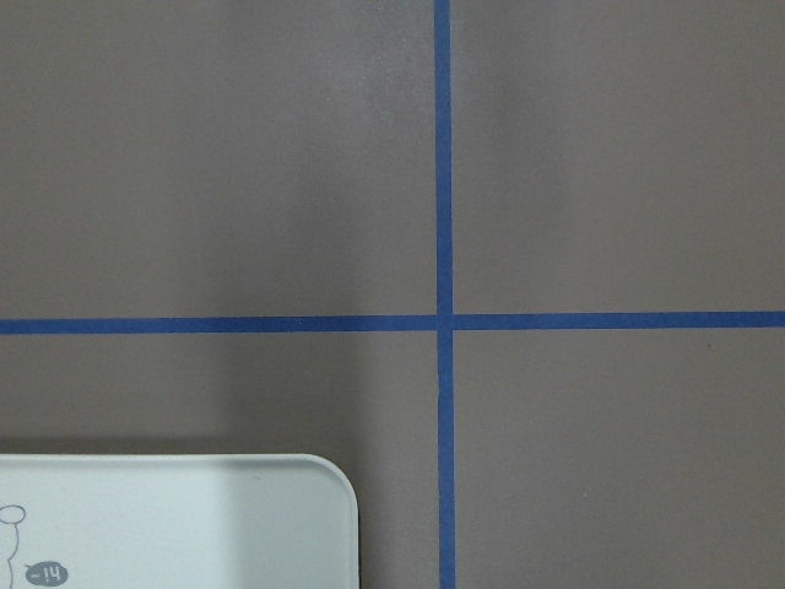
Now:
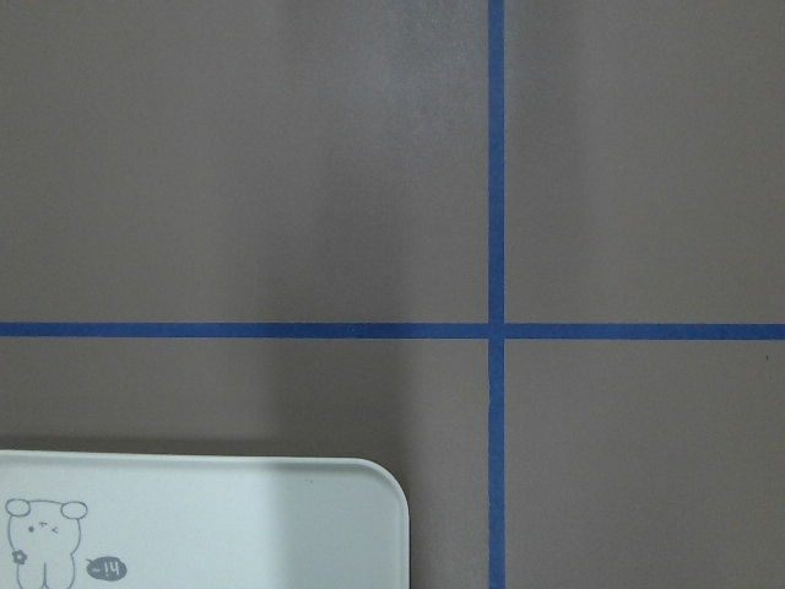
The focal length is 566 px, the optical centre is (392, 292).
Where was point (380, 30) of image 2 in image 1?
[325, 17]
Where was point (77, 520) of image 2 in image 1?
[15, 525]
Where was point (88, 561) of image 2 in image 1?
[27, 567]
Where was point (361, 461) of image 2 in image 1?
[308, 457]
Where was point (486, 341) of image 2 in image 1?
[435, 333]
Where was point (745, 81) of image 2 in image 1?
[686, 72]
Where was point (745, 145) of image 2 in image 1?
[686, 135]
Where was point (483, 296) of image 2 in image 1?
[432, 287]
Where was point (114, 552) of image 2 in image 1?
[54, 557]
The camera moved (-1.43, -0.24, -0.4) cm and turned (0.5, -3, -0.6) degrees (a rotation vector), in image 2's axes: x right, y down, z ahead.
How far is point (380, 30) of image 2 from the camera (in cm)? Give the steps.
Same point in image 1: (325, 17)
Lens distortion: small
With the camera's turn undone = (325, 17) rotated by (-0.5, 3, 0.6) degrees = (358, 24)
Shift in x = 358 - 380 = -22 px
Pixels from centre = 358 - 392 = -34 px
Depth = (focal length · move right - pixels from centre · move ahead) / shift = (566 · (-1.43) - (-34) · (-0.4)) / (-22) = (-809.38 - 13.6) / (-22) = -822.98 / (-22) = 37.4 cm
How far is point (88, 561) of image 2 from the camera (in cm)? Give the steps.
Same point in image 1: (27, 567)
Lens distortion: small
With the camera's turn undone = (27, 567) rotated by (-0.5, 3, 0.6) degrees = (63, 561)
Shift in x = 63 - 88 = -25 px
Pixels from centre = 63 - 392 = -329 px
Depth = (focal length · move right - pixels from centre · move ahead) / shift = (566 · (-1.43) - (-329) · (-0.4)) / (-25) = (-809.38 - 131.6) / (-25) = -940.98 / (-25) = 37.6 cm
